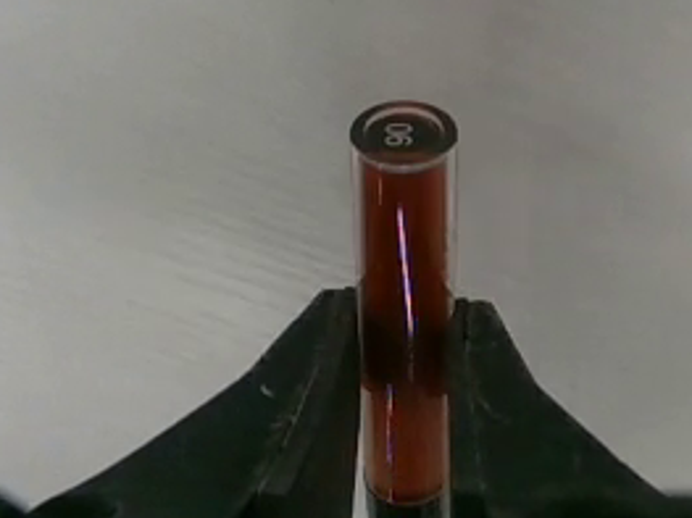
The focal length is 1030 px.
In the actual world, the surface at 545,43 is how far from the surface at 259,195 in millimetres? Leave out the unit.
51
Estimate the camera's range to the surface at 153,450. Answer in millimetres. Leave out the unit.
93
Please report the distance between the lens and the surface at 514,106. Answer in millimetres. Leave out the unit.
155
